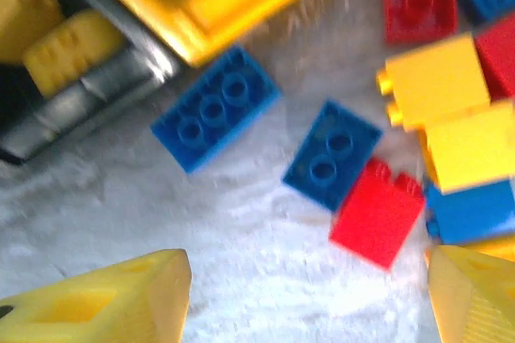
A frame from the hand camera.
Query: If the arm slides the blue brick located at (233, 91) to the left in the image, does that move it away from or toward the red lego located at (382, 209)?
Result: away from
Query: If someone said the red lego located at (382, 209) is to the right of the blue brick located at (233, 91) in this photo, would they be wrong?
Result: no
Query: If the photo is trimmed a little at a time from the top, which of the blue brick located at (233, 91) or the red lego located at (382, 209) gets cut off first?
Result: the blue brick
